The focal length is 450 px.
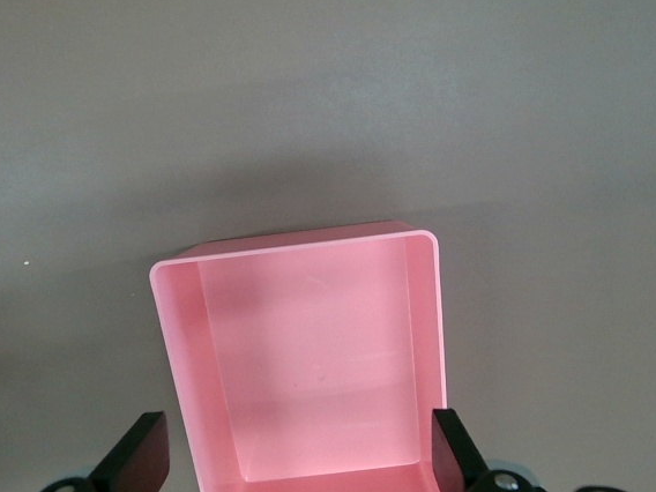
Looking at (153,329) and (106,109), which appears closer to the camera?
(106,109)

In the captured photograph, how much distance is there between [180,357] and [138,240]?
0.136 metres

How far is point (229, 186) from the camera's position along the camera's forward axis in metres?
0.451

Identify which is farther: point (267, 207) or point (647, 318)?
point (647, 318)

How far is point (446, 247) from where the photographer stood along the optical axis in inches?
18.45

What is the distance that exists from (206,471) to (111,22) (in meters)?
0.438

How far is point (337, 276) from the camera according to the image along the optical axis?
47.5cm

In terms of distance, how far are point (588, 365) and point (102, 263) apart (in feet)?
1.804

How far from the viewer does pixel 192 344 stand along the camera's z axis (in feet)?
1.437

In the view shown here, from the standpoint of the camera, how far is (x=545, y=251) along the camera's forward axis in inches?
18.54

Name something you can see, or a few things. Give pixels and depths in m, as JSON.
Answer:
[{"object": "pink bin", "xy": [425, 322], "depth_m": 0.425}]

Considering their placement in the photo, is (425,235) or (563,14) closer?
(425,235)

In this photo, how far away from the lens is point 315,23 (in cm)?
41.6

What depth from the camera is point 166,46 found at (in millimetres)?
419

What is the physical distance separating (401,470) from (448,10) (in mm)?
501

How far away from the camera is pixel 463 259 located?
0.472m

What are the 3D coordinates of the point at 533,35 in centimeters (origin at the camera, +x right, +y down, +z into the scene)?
(19.3, -19.8, 42.0)

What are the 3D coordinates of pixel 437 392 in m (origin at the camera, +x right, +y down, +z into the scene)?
(0.103, 0.138, 0.419)
